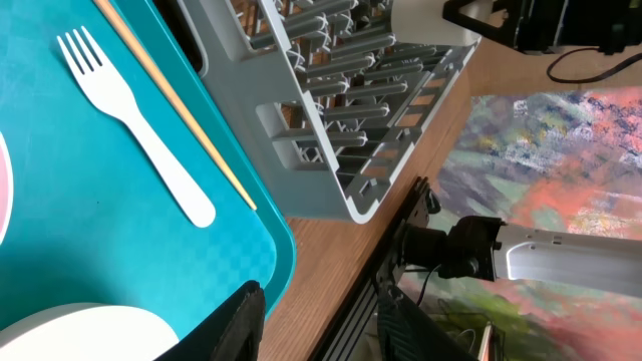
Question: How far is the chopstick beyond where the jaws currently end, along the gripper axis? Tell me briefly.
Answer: About 0.186 m, forward only.

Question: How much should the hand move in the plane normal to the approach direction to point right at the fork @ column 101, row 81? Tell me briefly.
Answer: Go 0.141 m left and 0.038 m up.

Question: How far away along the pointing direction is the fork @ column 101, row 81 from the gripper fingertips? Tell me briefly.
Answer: The fork is 0.144 m ahead.

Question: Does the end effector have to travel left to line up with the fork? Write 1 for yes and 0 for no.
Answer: 1

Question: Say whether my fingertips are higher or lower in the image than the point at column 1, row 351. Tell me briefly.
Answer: In the image, the fingertips appear higher than the point at column 1, row 351.

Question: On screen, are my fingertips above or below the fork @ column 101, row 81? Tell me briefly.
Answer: In the image, the fingertips are below the fork @ column 101, row 81.

